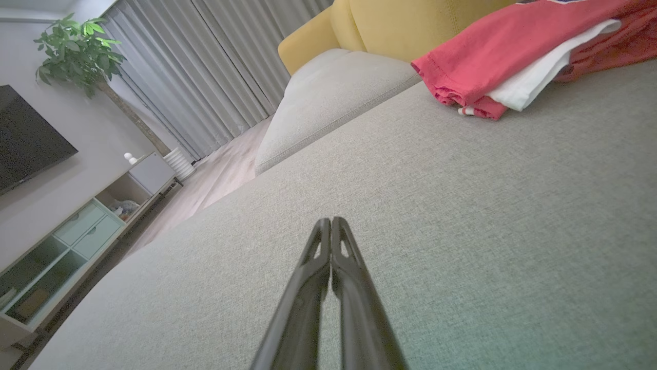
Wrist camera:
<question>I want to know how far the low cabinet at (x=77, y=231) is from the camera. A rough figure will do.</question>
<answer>approx. 1758 mm</answer>
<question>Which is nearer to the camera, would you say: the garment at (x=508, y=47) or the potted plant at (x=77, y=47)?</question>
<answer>the garment</answer>
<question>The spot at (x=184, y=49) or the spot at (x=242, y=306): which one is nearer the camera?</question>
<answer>the spot at (x=242, y=306)</answer>
